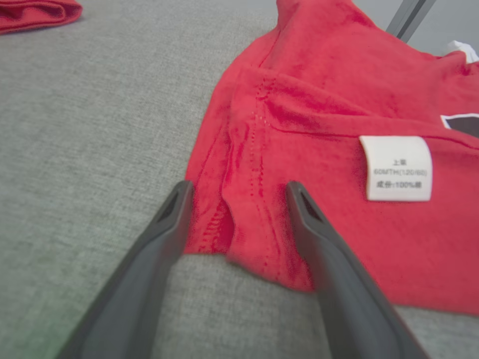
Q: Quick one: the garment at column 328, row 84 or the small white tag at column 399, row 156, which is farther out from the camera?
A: garment
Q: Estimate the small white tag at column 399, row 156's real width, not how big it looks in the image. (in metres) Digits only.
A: 0.03
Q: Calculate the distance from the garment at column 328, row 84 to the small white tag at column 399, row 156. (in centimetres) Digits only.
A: 6
